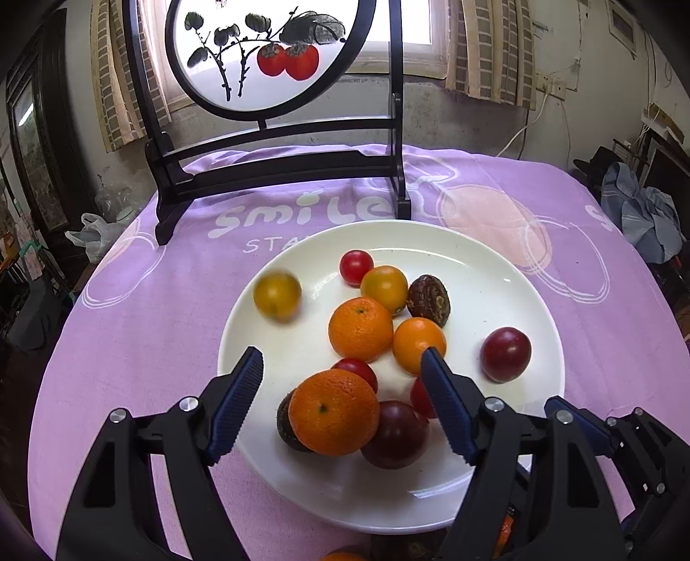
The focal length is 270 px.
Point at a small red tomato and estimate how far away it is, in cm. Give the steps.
Location: (355, 263)
Edge pixels: (344, 280), (365, 251)
Size in pixels = √((365 - 344)² + (280 - 251)²) = 36 px
Physical size ≈ 3.0 cm
Distance = focal length × physical size / size in pixels = 270 × 3.0 / 36 = 22.5 cm
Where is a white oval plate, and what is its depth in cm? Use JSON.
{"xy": [346, 491], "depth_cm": 12.1}
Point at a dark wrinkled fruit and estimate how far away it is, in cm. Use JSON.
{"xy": [427, 294], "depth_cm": 18.3}
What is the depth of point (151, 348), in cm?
20.0
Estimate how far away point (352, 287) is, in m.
0.23
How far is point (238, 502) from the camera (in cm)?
12.2
